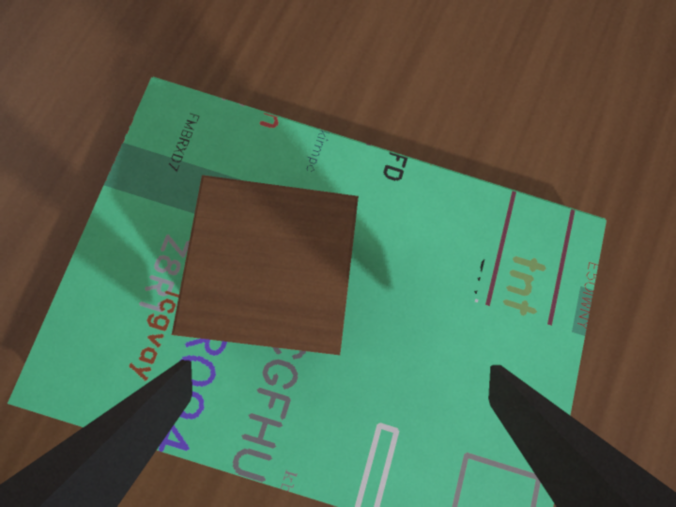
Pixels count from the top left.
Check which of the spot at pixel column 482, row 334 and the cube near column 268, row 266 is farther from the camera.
The spot at pixel column 482, row 334.
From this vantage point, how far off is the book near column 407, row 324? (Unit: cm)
It's 15.2 centimeters away.
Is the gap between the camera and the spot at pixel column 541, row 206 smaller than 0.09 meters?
nope
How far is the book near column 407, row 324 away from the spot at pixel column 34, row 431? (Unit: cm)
That's roughly 14.1 centimeters.
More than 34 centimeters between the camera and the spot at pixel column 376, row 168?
nope
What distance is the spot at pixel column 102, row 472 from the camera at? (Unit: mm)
It's roughly 75 millimeters from the lens.
